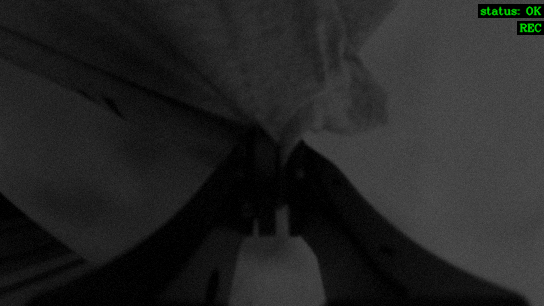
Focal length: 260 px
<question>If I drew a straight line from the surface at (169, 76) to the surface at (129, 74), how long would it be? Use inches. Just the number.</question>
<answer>0.7</answer>
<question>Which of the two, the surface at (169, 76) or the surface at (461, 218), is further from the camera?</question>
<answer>surface at (461, 218)</answer>
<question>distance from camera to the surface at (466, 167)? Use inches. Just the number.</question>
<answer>5.5</answer>
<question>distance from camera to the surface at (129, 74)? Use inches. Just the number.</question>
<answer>4.6</answer>
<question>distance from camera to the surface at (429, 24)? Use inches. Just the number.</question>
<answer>5.4</answer>
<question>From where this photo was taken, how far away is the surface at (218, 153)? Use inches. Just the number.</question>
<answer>4.8</answer>
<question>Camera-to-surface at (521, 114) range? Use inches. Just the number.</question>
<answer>5.3</answer>
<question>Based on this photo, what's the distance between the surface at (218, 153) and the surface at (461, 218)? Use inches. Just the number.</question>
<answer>5.3</answer>
